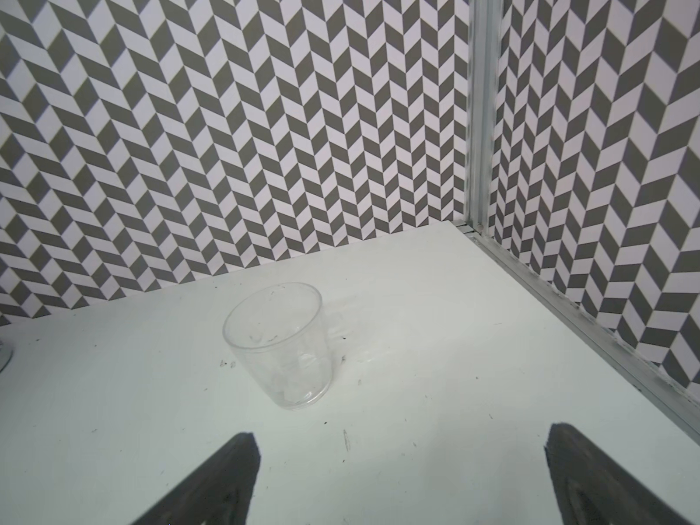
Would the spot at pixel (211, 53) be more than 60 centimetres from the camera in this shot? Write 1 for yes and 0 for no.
0
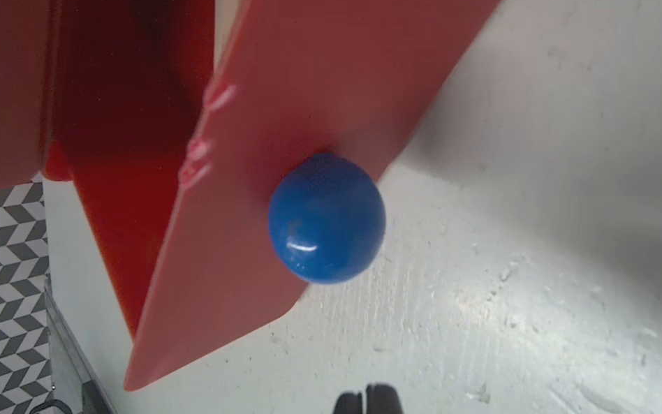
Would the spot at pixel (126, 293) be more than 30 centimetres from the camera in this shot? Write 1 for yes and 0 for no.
0
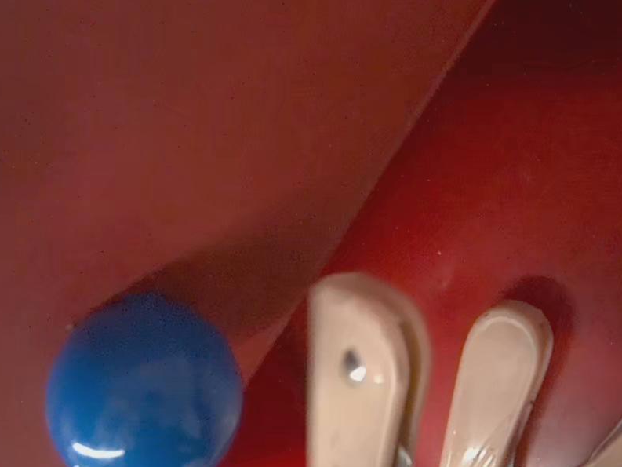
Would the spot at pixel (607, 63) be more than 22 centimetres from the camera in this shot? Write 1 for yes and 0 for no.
0
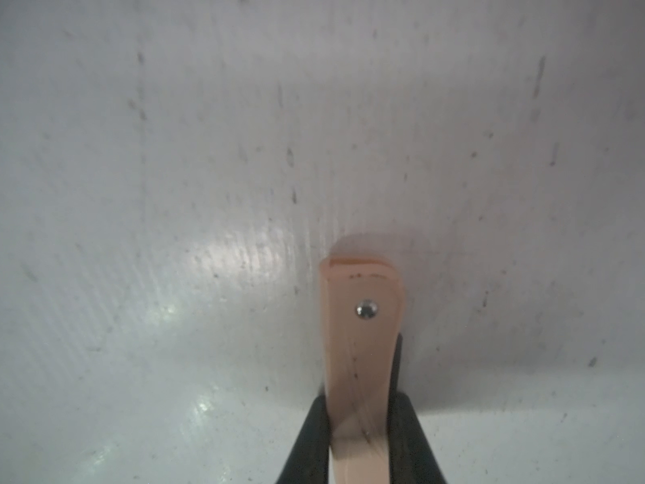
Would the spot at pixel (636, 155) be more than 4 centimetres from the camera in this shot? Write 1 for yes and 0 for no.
1
